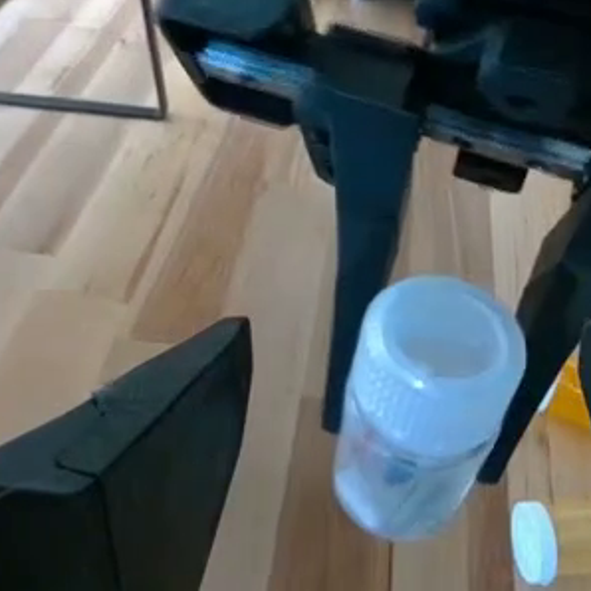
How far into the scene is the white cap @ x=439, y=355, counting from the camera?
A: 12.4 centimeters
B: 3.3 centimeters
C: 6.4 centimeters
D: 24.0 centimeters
A

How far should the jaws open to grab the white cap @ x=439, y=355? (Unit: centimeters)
3.1 centimeters

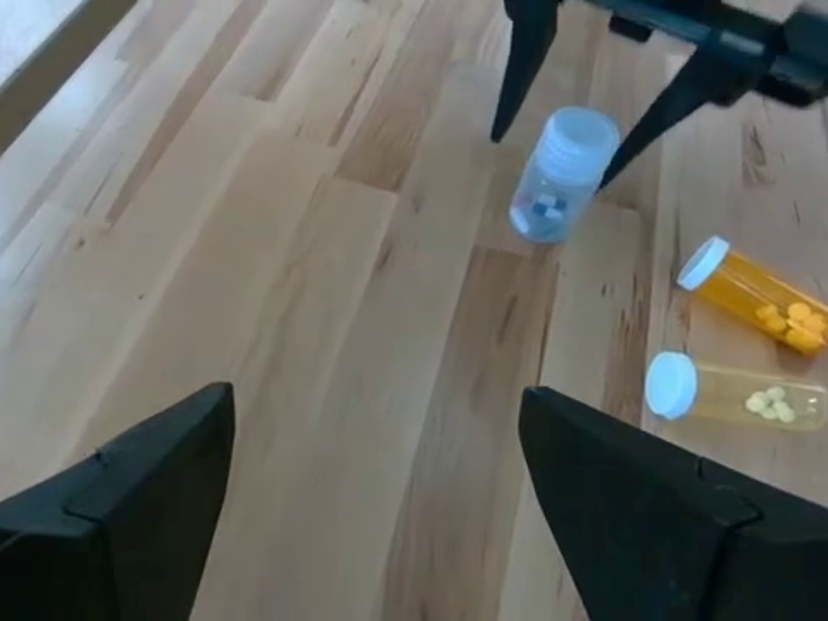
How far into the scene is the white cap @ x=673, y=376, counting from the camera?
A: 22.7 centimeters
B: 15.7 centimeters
A

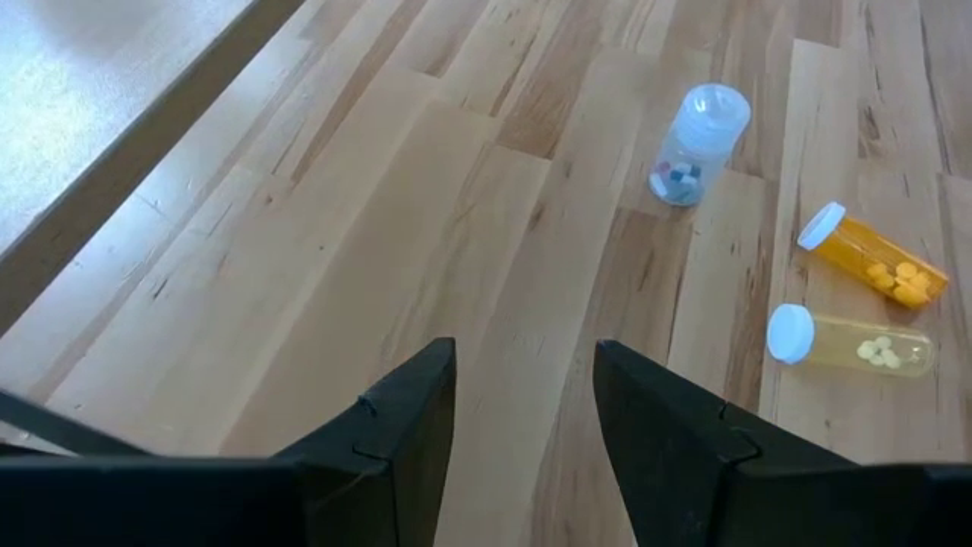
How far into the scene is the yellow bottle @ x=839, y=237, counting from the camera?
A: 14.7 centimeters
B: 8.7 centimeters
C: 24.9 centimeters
C

